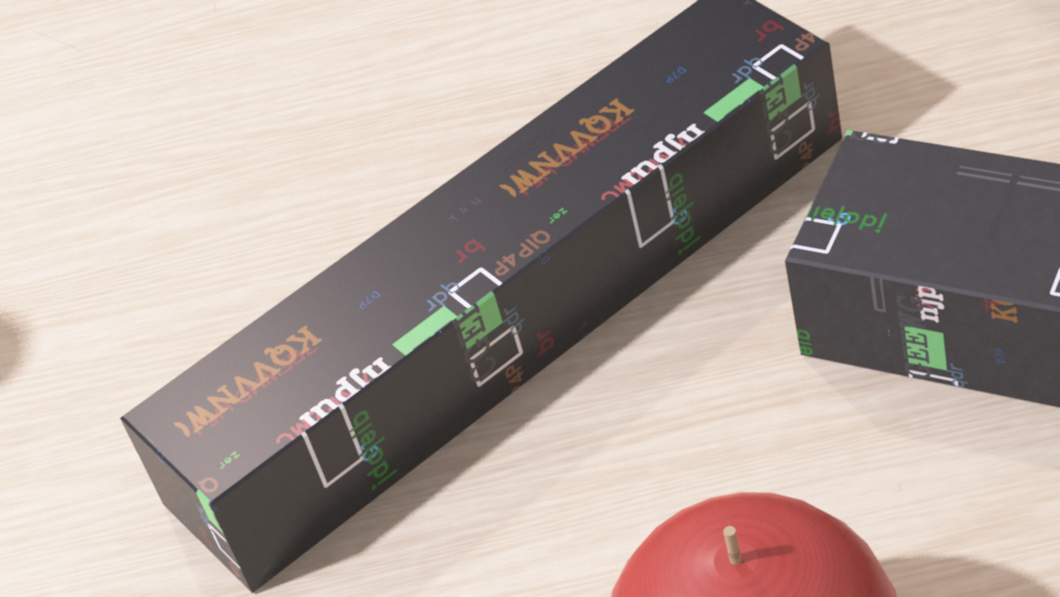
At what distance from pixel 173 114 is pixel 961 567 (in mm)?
296

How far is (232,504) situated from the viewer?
56.5cm

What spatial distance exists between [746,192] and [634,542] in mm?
114

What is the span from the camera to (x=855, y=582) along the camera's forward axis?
492 millimetres

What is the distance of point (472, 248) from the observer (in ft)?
1.974

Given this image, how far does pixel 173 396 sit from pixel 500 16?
19.2 centimetres

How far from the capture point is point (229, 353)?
1.946ft

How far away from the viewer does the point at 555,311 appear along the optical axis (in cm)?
61.0

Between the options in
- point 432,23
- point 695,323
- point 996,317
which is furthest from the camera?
point 432,23

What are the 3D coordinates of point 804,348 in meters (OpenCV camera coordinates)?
(0.070, 0.013, 0.602)

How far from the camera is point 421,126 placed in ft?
2.277

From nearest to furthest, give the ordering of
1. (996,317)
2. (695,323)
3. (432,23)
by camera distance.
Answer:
(996,317) < (695,323) < (432,23)

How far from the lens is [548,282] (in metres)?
0.602

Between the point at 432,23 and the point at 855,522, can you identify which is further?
the point at 432,23

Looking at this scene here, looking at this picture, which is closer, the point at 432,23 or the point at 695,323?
the point at 695,323

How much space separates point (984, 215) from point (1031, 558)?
0.280 ft

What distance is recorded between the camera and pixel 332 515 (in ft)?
1.942

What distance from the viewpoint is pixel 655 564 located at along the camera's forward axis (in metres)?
0.500

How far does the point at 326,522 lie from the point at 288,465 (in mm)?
26

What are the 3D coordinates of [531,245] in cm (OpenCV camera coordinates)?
(0.0, -1.4, 59.8)

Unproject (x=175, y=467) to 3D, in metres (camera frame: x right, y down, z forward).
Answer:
(-0.086, 0.041, 0.571)

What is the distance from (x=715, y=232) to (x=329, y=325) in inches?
4.47

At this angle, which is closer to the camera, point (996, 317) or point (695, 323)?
point (996, 317)
